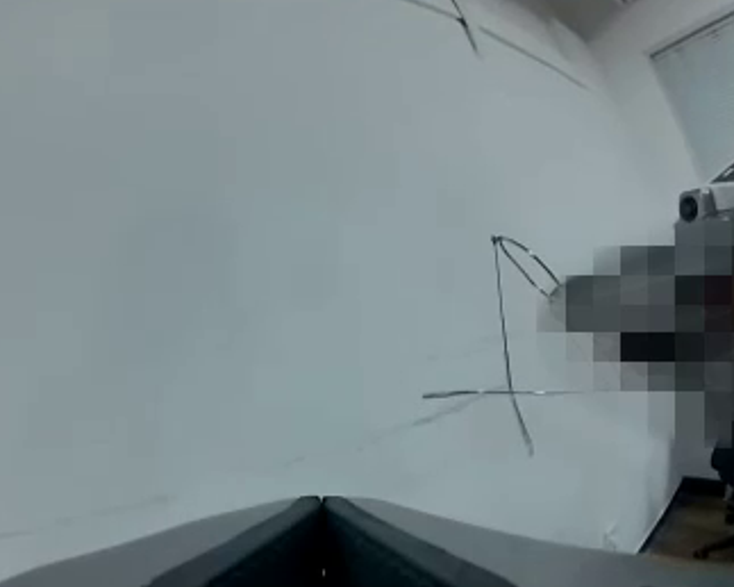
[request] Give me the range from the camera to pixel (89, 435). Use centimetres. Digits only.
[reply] 33.8
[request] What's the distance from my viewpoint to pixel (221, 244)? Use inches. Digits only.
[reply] 18.8
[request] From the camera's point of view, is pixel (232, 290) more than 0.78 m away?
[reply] no
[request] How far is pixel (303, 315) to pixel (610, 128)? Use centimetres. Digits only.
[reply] 178.5
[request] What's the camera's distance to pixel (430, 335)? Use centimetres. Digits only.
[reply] 63.6
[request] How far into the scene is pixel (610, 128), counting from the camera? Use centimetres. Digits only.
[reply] 144.3
